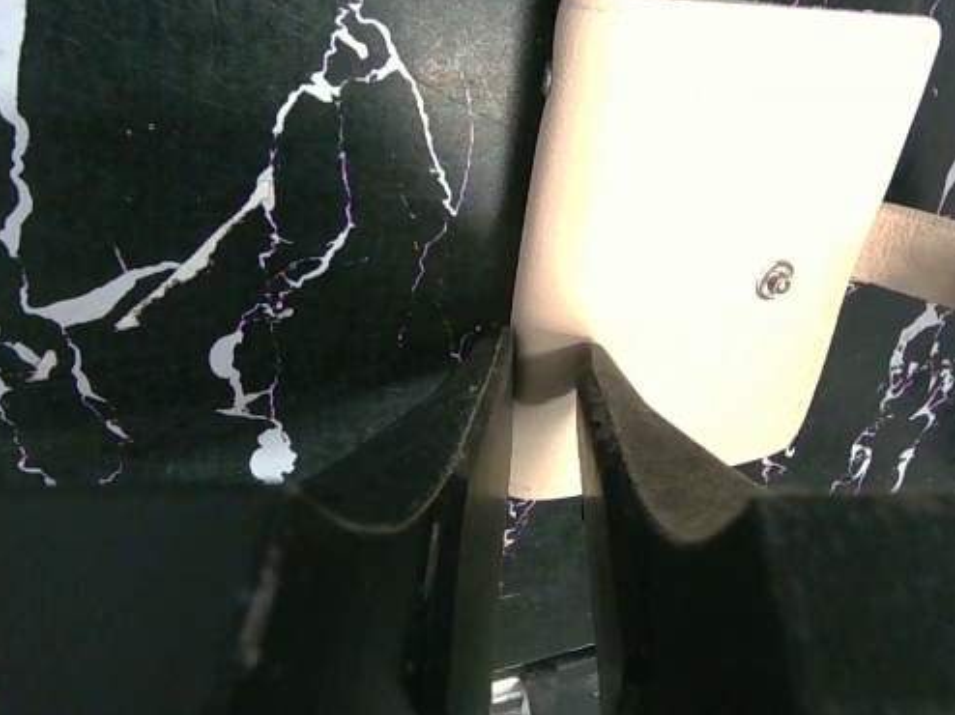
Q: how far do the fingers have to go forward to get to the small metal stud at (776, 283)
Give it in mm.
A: 13
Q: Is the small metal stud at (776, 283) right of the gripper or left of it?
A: right
